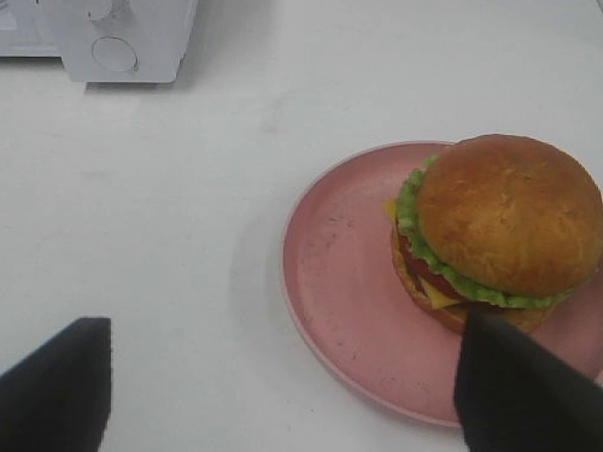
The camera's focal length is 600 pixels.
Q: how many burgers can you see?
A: just one
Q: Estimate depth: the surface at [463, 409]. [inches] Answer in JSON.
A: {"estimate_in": 4.7}
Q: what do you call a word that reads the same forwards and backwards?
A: a palindrome
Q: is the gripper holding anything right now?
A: no, its fingers are open with nothing between them.
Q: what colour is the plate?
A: the plate is a dusty pink.
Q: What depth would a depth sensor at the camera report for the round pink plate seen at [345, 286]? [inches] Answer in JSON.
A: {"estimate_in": 15.5}
